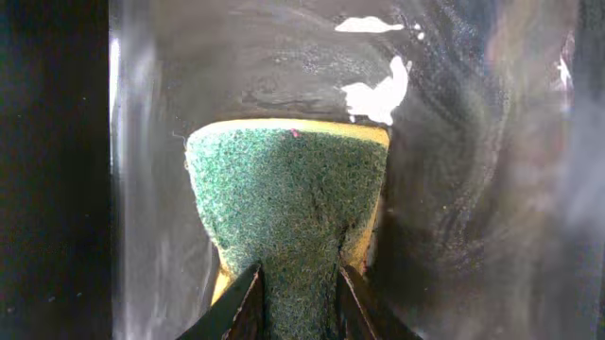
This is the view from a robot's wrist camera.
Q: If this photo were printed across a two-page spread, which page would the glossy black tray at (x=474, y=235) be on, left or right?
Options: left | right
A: right
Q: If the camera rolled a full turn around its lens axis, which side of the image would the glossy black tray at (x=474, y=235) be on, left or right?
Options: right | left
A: right
